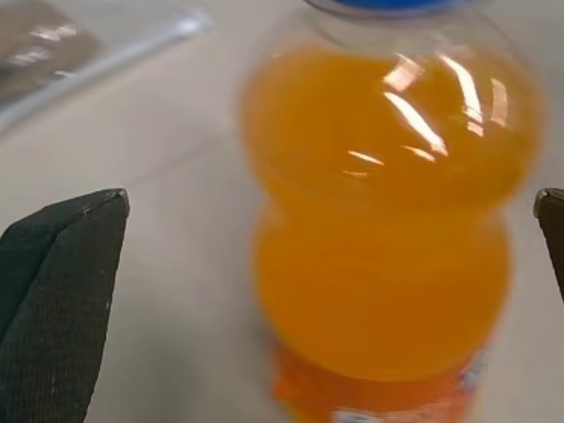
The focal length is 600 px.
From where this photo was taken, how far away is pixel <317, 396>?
149 millimeters
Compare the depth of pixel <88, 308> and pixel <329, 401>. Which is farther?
Pixel <329, 401>
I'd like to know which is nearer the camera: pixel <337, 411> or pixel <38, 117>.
Pixel <337, 411>
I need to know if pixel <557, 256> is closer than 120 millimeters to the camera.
Yep
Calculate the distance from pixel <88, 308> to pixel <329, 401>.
81 millimeters
